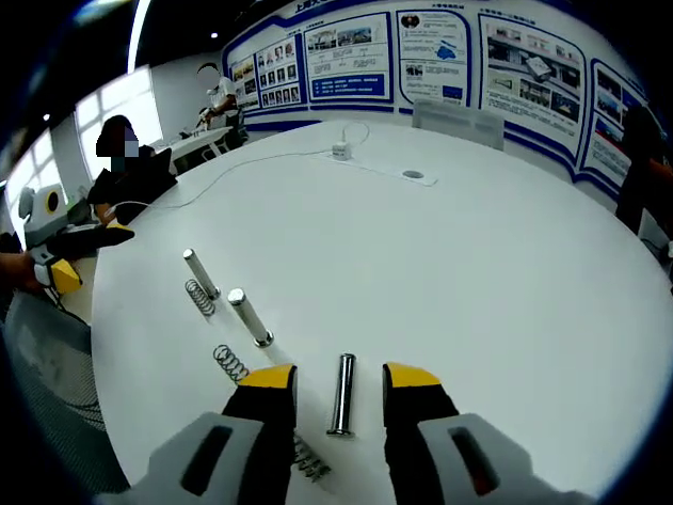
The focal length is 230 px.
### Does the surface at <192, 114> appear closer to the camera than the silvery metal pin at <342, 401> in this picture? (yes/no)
No

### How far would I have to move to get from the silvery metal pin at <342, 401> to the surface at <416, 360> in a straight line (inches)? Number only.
2.5

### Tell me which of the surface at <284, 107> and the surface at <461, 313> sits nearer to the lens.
surface at <461, 313>

